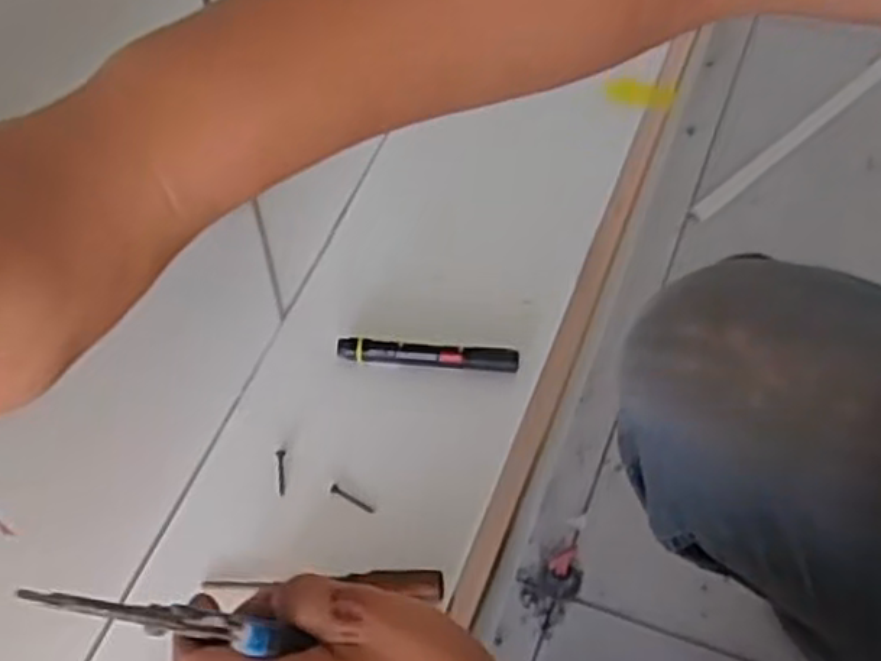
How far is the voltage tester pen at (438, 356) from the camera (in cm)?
74.4
